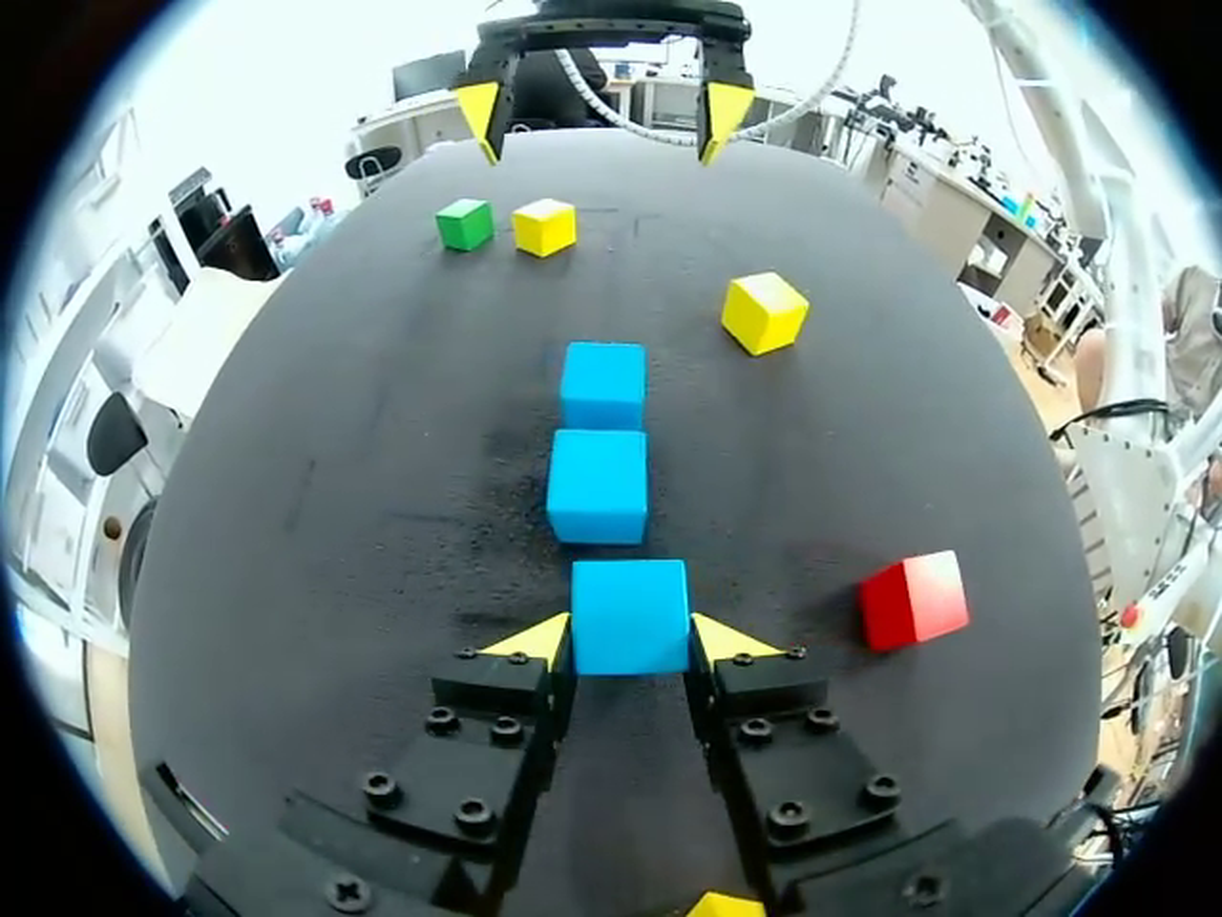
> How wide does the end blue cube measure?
30 mm
